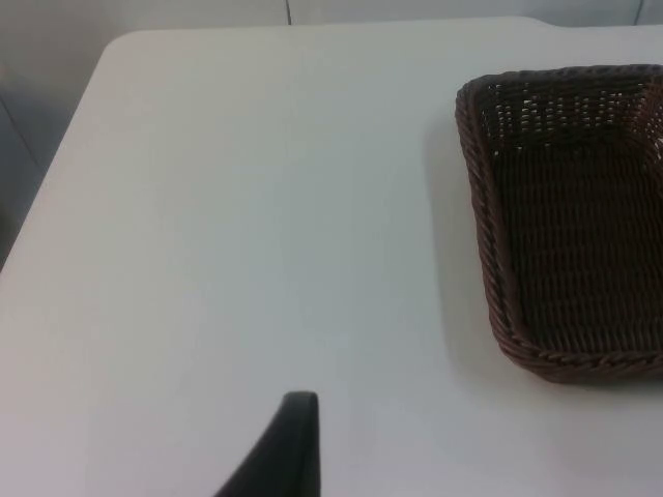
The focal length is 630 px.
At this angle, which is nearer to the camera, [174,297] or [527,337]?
[527,337]

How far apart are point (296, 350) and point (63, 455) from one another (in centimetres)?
16.5

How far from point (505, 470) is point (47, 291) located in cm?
36.4

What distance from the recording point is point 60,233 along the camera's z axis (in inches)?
21.42

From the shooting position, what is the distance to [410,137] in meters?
0.604

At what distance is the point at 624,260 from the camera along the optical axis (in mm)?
487

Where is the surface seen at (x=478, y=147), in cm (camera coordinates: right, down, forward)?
(11.6, -9.2, 51.9)

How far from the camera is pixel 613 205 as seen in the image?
525mm

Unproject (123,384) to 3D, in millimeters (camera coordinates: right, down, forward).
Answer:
(-148, 87, 446)

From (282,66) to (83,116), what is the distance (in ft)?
0.695

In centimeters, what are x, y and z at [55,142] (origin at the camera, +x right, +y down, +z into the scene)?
(-38.5, -16.2, 88.1)

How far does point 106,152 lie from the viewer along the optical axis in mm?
610

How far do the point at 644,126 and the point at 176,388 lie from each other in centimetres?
45.1

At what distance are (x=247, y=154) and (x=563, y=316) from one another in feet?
1.038

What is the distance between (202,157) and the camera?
1.968 ft

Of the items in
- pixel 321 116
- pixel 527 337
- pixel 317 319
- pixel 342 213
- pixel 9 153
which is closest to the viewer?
pixel 527 337

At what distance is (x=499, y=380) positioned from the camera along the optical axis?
435mm

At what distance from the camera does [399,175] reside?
0.571 m

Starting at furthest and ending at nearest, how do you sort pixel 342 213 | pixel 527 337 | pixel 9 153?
pixel 9 153 → pixel 342 213 → pixel 527 337

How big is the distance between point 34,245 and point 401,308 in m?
0.310

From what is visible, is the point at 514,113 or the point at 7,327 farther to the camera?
the point at 514,113

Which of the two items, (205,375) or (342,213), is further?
(342,213)

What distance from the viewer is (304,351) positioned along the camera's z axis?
1.498 ft
